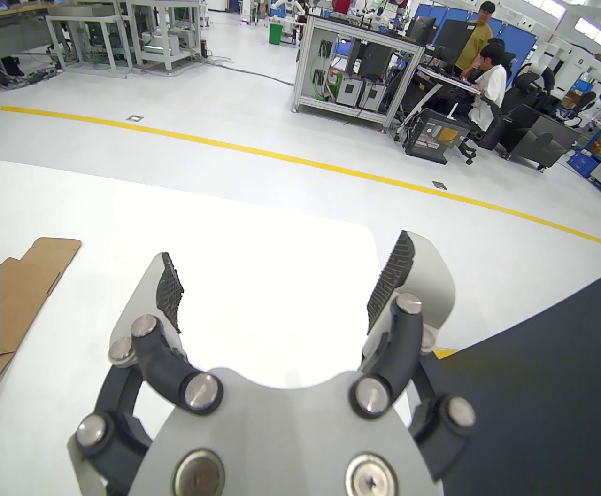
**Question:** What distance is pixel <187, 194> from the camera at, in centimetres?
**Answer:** 47.2cm

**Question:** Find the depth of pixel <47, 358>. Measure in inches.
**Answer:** 9.8in

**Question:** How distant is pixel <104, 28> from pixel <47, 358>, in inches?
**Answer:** 151.1in

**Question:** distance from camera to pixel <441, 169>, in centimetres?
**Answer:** 230.1cm

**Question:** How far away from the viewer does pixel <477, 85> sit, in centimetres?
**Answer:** 208.3cm

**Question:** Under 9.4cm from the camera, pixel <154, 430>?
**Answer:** no

